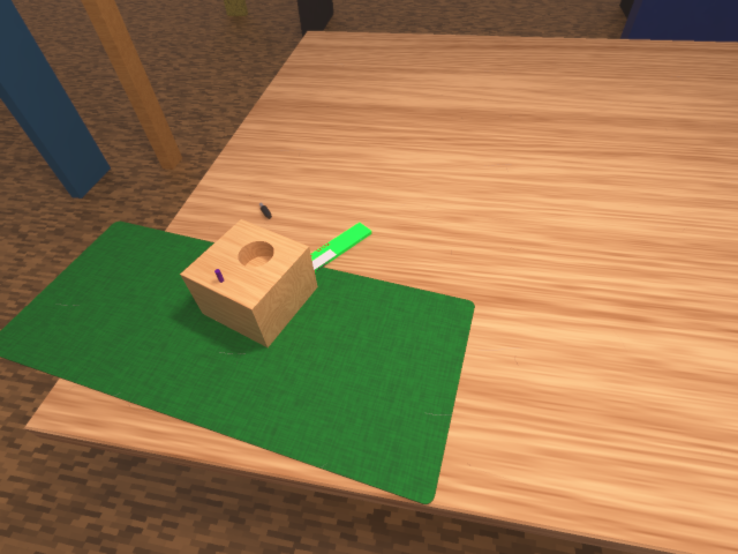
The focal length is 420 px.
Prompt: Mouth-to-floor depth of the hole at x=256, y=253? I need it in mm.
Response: 23 mm

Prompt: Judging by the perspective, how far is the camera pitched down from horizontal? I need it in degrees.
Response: 49°

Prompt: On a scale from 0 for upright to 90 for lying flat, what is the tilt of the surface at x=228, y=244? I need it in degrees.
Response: 90°

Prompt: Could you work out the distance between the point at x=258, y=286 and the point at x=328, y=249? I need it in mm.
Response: 135 mm

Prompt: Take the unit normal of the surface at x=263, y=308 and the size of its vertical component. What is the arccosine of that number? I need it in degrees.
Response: 90°

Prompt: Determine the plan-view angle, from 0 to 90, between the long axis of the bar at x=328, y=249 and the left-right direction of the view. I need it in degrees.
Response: 43°

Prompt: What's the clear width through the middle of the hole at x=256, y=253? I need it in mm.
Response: 37 mm

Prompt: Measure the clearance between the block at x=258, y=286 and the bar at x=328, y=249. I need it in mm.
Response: 10 mm

